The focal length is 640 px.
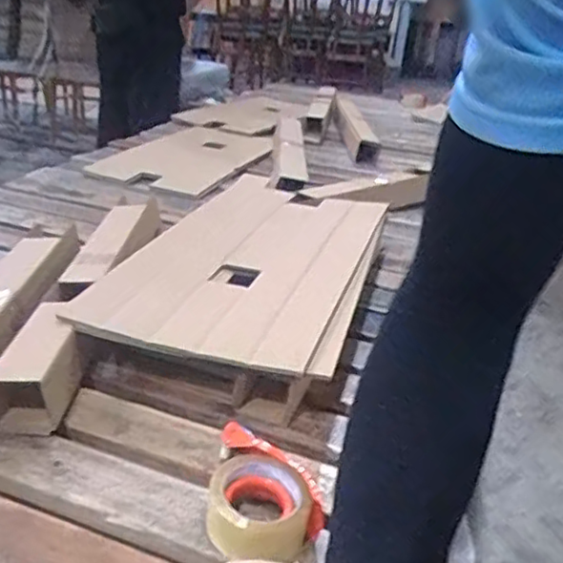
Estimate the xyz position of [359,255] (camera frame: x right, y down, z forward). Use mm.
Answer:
(131, -45, 1094)

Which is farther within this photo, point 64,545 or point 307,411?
point 307,411

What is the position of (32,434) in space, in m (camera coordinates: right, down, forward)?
(-0.299, 0.184, 0.756)

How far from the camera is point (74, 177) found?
1609 millimetres

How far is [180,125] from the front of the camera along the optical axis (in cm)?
205.2

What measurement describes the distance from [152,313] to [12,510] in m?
0.31

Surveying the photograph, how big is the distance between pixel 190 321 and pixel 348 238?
41.8 cm

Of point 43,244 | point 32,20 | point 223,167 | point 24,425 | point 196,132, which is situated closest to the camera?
point 24,425

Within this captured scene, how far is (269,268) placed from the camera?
1.04 m

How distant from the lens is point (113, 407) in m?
0.82

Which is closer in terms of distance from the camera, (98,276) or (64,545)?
(64,545)

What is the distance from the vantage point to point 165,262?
3.294 feet

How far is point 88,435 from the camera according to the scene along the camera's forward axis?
77.8 cm

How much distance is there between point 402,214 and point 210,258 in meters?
0.60

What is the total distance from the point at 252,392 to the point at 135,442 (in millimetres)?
169

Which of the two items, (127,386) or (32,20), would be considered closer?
(127,386)

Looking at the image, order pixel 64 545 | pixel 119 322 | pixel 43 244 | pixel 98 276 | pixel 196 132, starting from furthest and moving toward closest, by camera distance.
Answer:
pixel 196 132 → pixel 43 244 → pixel 98 276 → pixel 119 322 → pixel 64 545

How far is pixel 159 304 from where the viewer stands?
2.955 feet

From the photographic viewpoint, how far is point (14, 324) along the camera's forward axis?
0.86 meters

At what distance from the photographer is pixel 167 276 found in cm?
97.1

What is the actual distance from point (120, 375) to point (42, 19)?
2.03 meters

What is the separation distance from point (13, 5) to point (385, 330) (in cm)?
256.8

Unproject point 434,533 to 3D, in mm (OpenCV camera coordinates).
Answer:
(88, 146, 377)
